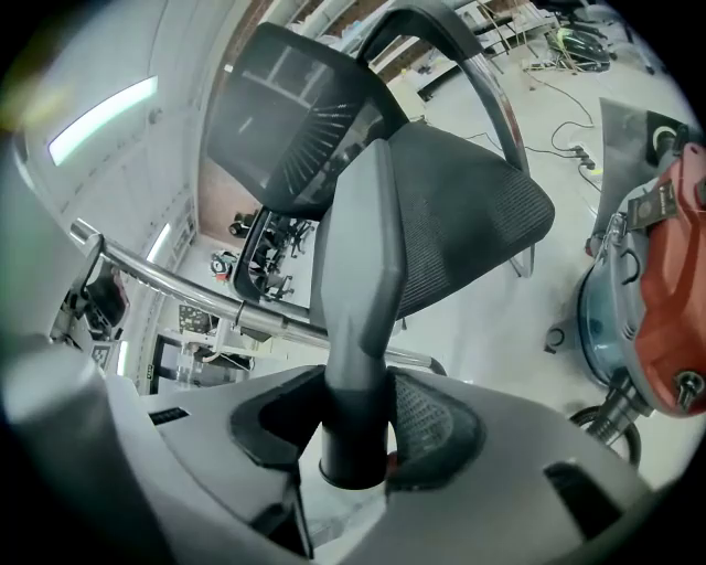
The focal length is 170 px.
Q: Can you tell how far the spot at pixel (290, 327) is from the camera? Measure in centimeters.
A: 23.4 centimeters.
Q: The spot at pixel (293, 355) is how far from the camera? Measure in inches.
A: 74.6 inches.
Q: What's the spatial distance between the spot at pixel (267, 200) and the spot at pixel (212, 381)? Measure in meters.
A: 5.583 meters.
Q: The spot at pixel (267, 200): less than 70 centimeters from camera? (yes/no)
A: Yes.
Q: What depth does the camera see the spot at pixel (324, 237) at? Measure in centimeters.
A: 48.2 centimeters.
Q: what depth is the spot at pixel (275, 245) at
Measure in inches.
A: 92.2 inches.
